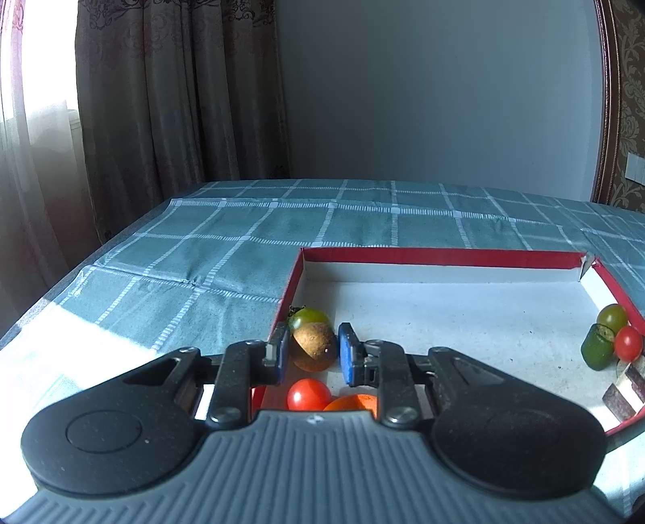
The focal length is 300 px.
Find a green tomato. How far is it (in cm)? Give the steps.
Location: (305, 315)
Opposite edges: (288, 320), (326, 315)
Apparent size = √((326 − 288)² + (320 − 315)²) = 38 px
Actual size ≈ 2.5 cm
Depth = focal length × actual size ÷ apparent size = 300 × 2.5 ÷ 38 = 19.7 cm
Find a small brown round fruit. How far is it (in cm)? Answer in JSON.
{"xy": [314, 344], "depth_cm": 17.9}
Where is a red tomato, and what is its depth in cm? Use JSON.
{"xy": [307, 395], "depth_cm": 14.9}
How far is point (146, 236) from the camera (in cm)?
39.4
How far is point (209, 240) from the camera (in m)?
0.36
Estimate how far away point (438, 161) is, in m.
1.00
